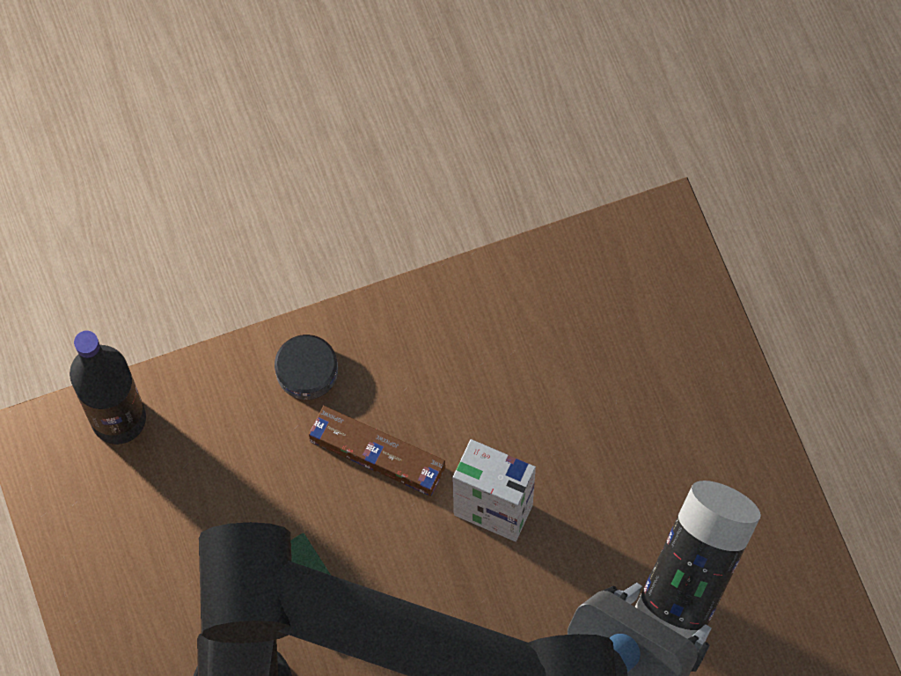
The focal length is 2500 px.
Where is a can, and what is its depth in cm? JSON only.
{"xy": [306, 367], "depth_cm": 339.3}
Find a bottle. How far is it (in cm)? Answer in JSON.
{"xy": [106, 390], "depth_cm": 321.0}
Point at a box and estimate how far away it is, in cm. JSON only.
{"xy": [493, 490], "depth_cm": 318.5}
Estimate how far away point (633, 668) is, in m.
2.871
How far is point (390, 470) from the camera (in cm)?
334.2
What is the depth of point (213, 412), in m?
3.409
